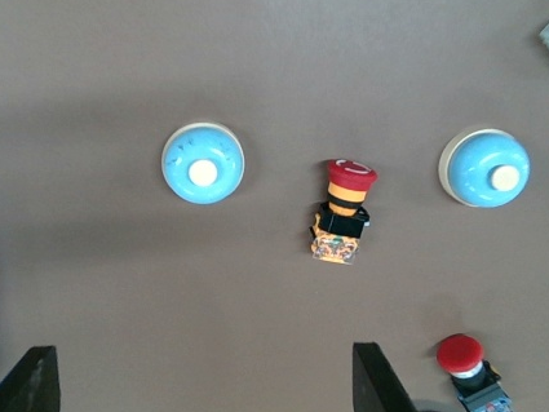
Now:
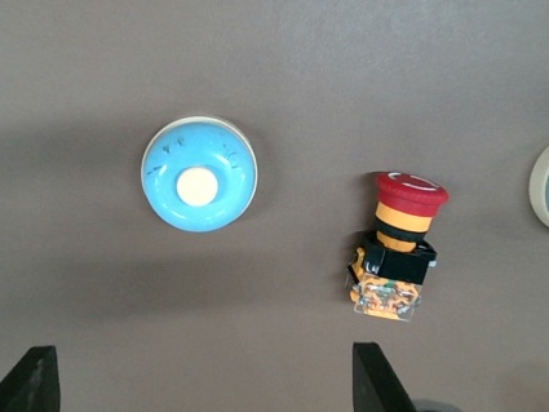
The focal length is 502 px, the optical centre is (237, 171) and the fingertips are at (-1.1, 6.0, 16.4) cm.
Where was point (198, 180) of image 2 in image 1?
[203, 168]
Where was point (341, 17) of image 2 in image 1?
[302, 51]
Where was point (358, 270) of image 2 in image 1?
[316, 229]
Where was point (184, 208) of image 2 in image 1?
[193, 187]
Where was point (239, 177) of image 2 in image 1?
[231, 166]
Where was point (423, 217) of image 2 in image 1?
[360, 191]
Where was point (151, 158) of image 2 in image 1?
[170, 153]
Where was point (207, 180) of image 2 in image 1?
[209, 168]
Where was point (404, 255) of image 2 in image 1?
[347, 218]
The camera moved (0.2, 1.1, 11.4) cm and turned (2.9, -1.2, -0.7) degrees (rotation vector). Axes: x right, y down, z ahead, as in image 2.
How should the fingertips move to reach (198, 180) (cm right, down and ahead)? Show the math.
In image 1: (203, 168)
Lens distortion: small
Corrected for the turn = (203, 168) rotated by (-2.9, 1.2, 0.7) degrees = (213, 193)
Disparity in x = 213 - 198 = 15 px
Pixels from centre = 213 - 237 = -24 px
Depth = (focal length * move right - pixels from centre * move ahead) / disparity = (502 * 0.2 - (-24) * 11.4) / 15 = (100.4 - (-273.6)) / 15 = 374 / 15 = 24.9 cm
Right of the camera = (x - centre x) * depth / focal length = (198 - 237) * 24.9 / 502 = -1.9 cm
Down from the camera = (y - centre y) * depth / focal length = (180 - 171) * 24.9 / 502 = 0.4 cm
Offset = (right, down, depth) - fingertips = (-1.9, 0.4, 24.9) - (-1.1, 6.0, 16.4) = (-0.8, -5.6, 8.5) cm
Between the fingers? no
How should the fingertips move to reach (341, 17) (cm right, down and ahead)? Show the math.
In image 1: (302, 51)
Lens distortion: small
Corrected for the turn = (302, 51) rotated by (-2.9, 1.2, 0.7) degrees = (313, 78)
Disparity in y = 78 - 17 = 61 px
Pixels from centre = 78 - 171 = -93 px
Depth = (focal length * move down - pixels from centre * move ahead) / disparity = (502 * 1.1 - (-93) * 11.4) / 61 = (552.2 - (-1060.2)) / 61 = 1612.4 / 61 = 26.4 cm
Right of the camera = (x - centre x) * depth / focal length = (341 - 237) * 26.4 / 502 = 5.5 cm
Down from the camera = (y - centre y) * depth / focal length = (17 - 171) * 26.4 / 502 = -8.1 cm
Offset = (right, down, depth) - fingertips = (5.5, -8.1, 26.4) - (-1.1, 6.0, 16.4) = (6.6, -14.1, 10.0) cm
Between the fingers? no
